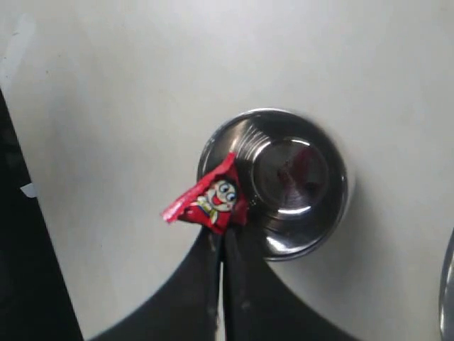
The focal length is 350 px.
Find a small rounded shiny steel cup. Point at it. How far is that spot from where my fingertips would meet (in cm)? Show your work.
Where the fingertips would meet: pixel (224, 248), depth ≈ 12.0 cm
Small rounded shiny steel cup: pixel (296, 184), depth ≈ 19.9 cm
Ahead = object depth − fingertip depth = 19.9 − 12.0 = 7.9 cm
Right of the fingertips ≈ 4.1 cm
Down from the fingertips ≈ -1.5 cm
Distance = √(ahead² + right² + down²) = √(7.9² + 4.1² + (-1.5)²) = 9.0 cm
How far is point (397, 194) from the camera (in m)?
0.202
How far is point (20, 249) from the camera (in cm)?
29.9
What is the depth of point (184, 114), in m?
0.247
